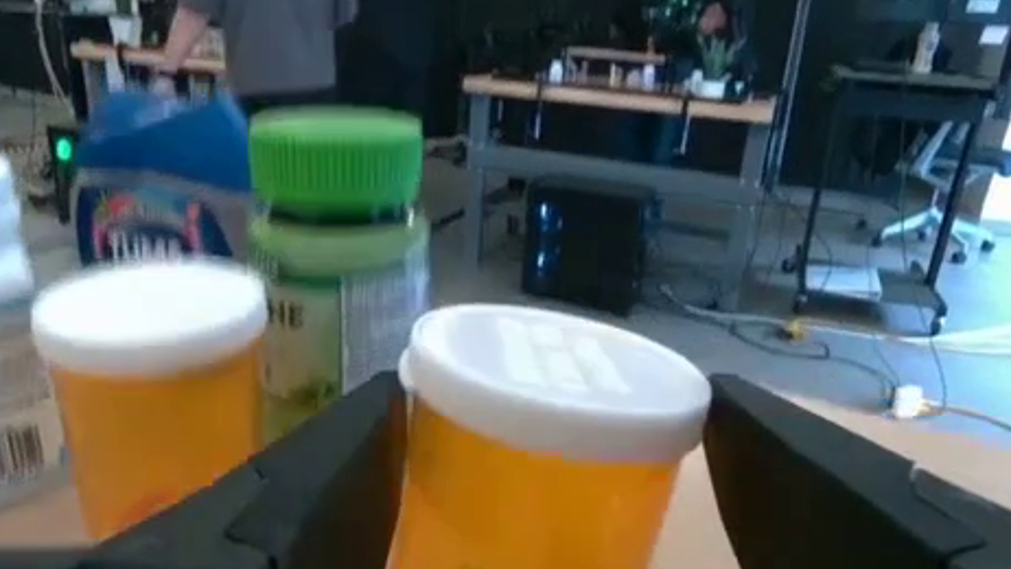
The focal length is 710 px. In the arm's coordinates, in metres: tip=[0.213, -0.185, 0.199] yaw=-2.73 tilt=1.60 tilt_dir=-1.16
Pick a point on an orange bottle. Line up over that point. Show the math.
Orange bottle: pixel (526, 493)
Going straight down, the gripper lands at: (556, 402)
Gap right in the picture ≈ -0.006 m
Gap up in the picture ≈ -0.020 m
Picture right, in the arm's axes = (cos(yaw), sin(yaw)) = (cos(-2.73), sin(-2.73)) = (-0.916, -0.400)
Picture up, in the arm's axes = (-sin(yaw), cos(yaw)) = (0.400, -0.916)
Move = gap right × picture right + gap up × picture up = -0.006 × (-0.916, -0.400) + (-0.020) × (0.400, -0.916) = (-0.003, 0.021) m
New position = tip + move = (0.213, -0.185) + (-0.003, 0.021) = (0.210, -0.164) m
Length of the move = √((-0.003)² + 0.021²) = 0.021 m
Already lined up (within 0.02 m)? 0.021 ≥ 0.02, so no
